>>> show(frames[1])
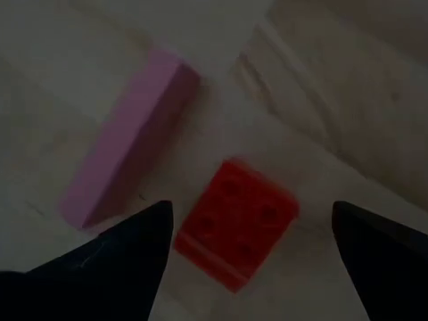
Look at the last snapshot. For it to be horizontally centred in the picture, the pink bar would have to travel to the right.
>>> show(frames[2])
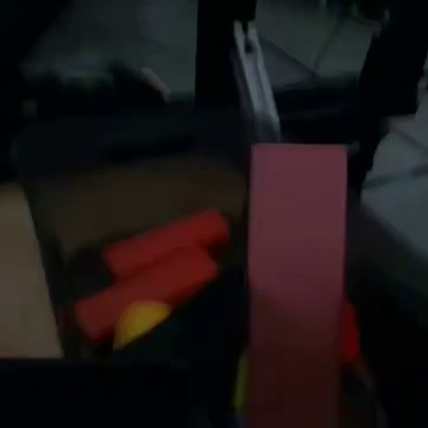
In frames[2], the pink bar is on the right.
